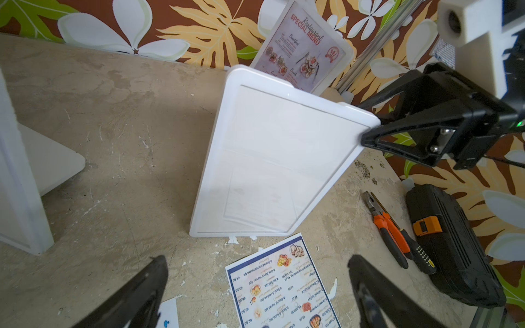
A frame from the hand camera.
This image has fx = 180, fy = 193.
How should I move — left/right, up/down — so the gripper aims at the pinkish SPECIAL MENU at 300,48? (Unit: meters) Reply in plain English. Needs 0.075 m to the right and 0.111 m up to point at the pinkish SPECIAL MENU at 300,48.
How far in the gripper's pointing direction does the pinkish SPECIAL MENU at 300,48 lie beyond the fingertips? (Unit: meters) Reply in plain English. The pinkish SPECIAL MENU at 300,48: 0.341 m.
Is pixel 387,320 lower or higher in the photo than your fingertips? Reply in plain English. Pixel 387,320 is lower in the photo.
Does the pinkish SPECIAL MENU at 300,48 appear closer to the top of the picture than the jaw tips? Yes.
